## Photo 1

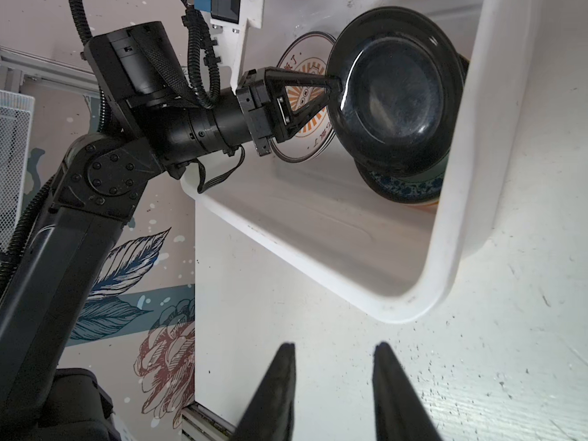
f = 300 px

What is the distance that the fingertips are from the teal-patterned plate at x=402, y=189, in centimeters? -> roughly 24.3 centimetres
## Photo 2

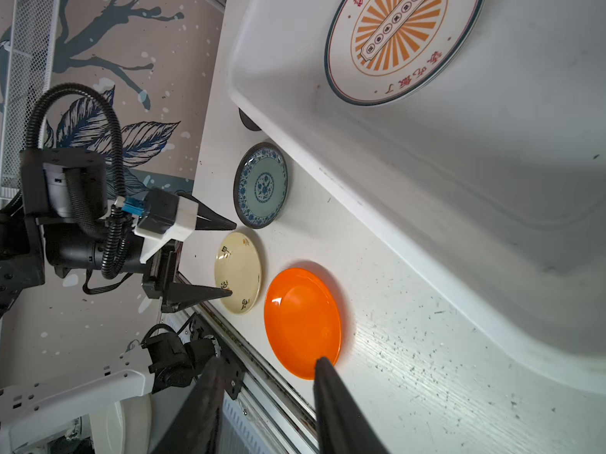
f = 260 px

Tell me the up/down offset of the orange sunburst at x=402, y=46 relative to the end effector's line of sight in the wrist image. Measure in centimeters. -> 12.2 centimetres up
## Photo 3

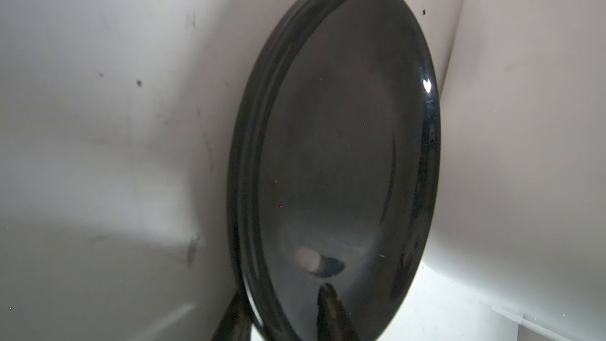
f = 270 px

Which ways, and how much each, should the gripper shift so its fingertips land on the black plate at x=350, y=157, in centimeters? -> 3.0 centimetres to the right, then 3.1 centimetres up, then 3.9 centimetres forward
